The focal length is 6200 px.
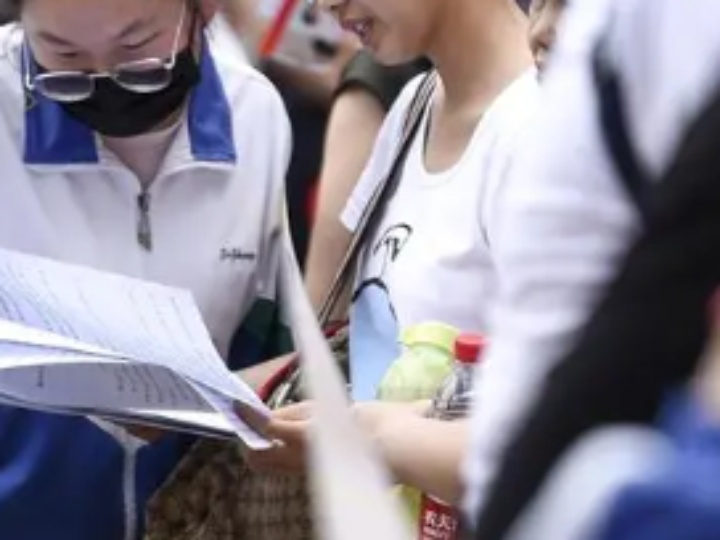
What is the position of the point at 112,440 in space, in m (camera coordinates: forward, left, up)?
(7.38, 0.29, -0.20)

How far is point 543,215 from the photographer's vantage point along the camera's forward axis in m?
4.12

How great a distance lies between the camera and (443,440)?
5.56 meters

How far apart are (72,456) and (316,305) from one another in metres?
0.36

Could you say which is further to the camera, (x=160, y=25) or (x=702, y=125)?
(x=160, y=25)

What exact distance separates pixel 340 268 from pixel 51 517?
0.47 meters

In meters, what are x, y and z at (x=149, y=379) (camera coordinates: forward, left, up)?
(6.52, 0.22, -0.12)

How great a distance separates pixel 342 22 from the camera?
7.15m

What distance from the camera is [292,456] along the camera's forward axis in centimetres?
655

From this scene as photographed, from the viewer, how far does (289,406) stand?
6636 millimetres

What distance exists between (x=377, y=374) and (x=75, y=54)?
2.64 ft

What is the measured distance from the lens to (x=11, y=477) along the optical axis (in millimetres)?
7274

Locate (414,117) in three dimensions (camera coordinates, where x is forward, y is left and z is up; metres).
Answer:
(7.08, -0.06, 0.17)

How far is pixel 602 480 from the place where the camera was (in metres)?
3.07

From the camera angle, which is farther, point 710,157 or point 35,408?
point 35,408

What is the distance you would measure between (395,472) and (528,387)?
5.39ft

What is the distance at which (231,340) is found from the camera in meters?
7.63

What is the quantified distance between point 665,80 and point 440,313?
7.87 ft

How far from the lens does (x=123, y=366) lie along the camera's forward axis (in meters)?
6.52

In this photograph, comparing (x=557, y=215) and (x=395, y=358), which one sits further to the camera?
(x=395, y=358)

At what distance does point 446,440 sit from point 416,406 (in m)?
0.36
